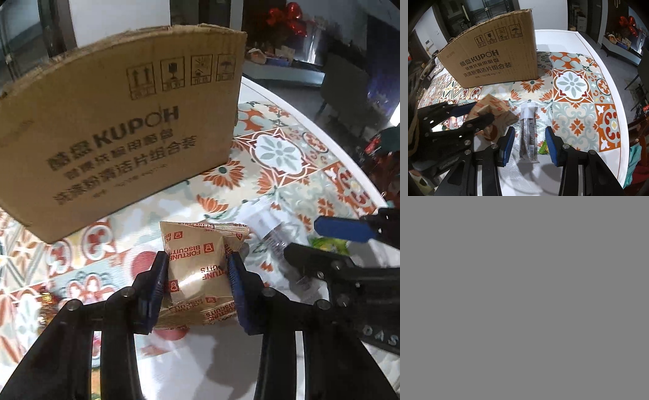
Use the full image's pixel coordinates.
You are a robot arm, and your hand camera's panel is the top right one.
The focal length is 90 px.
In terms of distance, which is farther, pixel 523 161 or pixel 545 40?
pixel 545 40

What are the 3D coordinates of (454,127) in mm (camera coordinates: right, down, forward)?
(-202, 64, 183)

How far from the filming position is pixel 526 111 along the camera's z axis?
170 millimetres

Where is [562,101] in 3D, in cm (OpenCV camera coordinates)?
(6.5, -0.5, 17.8)

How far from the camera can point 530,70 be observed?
0.611 feet

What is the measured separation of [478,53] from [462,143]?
156 mm

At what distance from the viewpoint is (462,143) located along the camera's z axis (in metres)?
0.070

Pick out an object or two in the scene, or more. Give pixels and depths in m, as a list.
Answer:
- green-yellow wrapper (543, 147): 0.134 m
- table (573, 84): 0.194 m
- cardboard box (492, 55): 0.148 m

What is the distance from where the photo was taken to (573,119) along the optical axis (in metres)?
0.156

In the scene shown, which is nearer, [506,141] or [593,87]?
[506,141]

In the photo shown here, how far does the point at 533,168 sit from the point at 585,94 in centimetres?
17.9

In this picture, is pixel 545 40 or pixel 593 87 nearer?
pixel 593 87

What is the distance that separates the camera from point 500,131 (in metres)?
0.167

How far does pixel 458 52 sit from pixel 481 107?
0.131 m

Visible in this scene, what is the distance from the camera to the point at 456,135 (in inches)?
2.89

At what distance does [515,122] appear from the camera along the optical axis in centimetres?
17.2

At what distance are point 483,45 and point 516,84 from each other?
11.9 centimetres

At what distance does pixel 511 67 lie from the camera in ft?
0.586
